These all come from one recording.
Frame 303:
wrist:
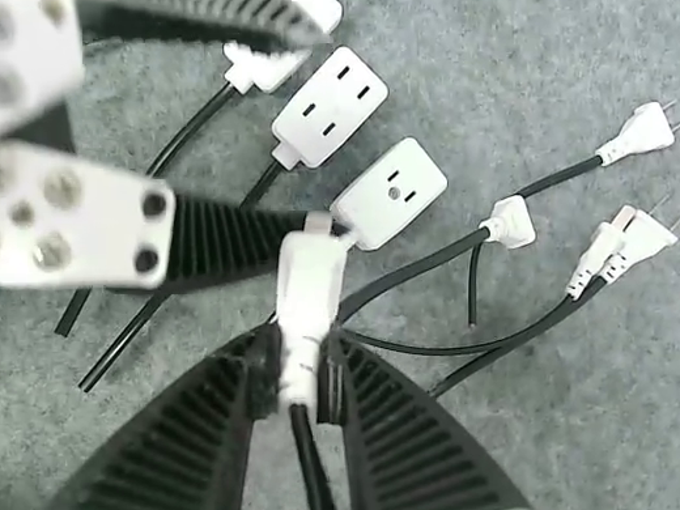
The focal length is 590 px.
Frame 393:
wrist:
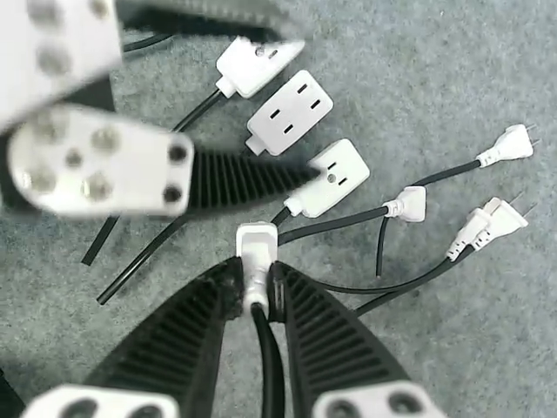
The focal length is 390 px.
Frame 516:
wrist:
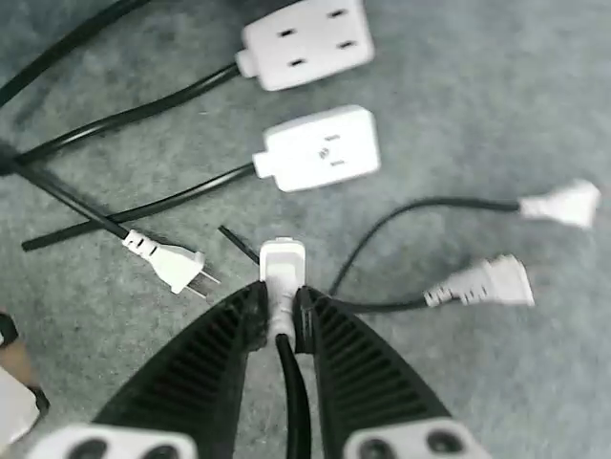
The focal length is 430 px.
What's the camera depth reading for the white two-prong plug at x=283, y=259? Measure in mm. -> 141 millimeters.
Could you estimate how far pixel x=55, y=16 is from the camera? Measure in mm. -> 181 millimeters.
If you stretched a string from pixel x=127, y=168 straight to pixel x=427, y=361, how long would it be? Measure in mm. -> 203 millimeters.
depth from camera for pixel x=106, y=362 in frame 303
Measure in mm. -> 244 millimeters.
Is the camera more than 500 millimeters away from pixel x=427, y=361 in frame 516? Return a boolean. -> False
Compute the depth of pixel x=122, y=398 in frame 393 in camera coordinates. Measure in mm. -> 71 millimeters.
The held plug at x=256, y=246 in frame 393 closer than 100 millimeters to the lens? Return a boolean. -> False
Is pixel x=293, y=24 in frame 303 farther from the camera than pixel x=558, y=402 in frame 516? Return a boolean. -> False
